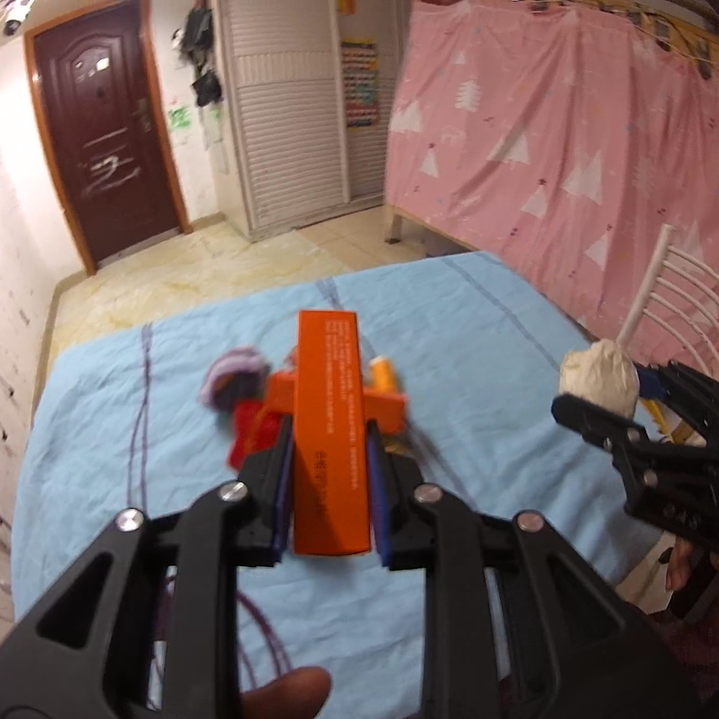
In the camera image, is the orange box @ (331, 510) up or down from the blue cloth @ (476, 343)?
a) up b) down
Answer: b
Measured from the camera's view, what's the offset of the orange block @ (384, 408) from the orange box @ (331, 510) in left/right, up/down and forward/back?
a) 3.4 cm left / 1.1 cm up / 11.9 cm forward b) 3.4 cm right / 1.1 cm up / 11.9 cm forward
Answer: b
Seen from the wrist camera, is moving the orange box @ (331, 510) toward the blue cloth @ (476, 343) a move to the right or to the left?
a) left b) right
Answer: b
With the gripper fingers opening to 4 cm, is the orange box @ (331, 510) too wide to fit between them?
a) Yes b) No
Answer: b
